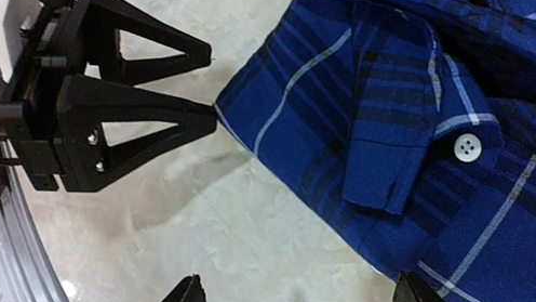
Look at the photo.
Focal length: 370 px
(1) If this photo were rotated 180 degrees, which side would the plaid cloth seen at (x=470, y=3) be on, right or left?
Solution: Left
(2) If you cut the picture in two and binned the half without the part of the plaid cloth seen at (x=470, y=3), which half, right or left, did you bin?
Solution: Left
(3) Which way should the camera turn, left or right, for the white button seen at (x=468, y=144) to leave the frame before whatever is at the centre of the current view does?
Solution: Left
